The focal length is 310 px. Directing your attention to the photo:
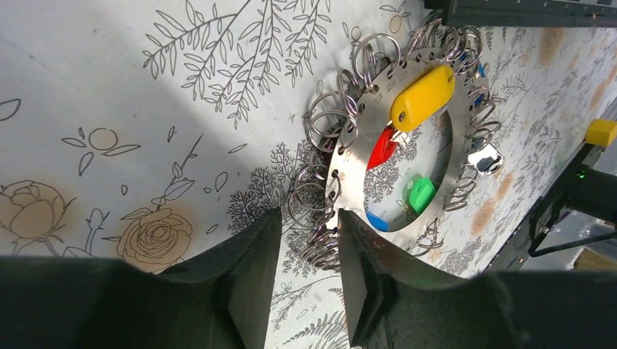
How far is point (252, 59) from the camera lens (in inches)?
4.66

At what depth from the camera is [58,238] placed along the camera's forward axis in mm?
102

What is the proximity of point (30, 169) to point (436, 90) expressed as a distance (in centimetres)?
17.7

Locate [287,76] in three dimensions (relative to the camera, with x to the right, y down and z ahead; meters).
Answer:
(-0.009, -0.042, 0.130)

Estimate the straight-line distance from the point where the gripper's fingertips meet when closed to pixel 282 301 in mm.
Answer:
63

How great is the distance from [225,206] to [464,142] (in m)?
0.175

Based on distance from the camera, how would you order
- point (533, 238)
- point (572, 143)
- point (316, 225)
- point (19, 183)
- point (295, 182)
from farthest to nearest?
1. point (533, 238)
2. point (572, 143)
3. point (316, 225)
4. point (295, 182)
5. point (19, 183)

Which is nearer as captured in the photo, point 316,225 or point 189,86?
point 189,86

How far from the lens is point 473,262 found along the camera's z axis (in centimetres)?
35.5

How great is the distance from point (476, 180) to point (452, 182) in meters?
0.062

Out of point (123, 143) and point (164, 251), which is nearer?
point (123, 143)

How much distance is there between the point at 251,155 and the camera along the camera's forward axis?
0.133 meters

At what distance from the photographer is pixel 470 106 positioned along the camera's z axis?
210 mm

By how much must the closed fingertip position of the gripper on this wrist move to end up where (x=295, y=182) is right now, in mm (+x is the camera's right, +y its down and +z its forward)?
(-5, -17, 4)

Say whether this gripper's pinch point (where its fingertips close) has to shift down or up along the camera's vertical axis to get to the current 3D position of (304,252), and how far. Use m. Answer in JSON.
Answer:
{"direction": "down", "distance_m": 0.023}

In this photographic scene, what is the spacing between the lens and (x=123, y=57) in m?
0.094

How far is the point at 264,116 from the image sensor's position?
13.0 cm

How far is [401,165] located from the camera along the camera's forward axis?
0.659ft

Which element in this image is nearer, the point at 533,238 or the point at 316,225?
the point at 316,225

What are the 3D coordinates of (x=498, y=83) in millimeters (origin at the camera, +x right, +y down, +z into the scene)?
(145, -72, 238)

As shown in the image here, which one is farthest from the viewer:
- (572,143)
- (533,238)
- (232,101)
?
(533,238)

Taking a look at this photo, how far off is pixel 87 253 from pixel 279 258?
0.086m

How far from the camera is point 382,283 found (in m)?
0.065

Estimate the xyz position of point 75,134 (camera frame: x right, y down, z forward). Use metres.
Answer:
(-0.072, -0.013, 0.094)

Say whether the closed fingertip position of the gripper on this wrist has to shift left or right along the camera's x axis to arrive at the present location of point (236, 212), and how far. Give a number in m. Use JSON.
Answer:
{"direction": "left", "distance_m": 0.031}

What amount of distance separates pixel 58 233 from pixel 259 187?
0.240 ft
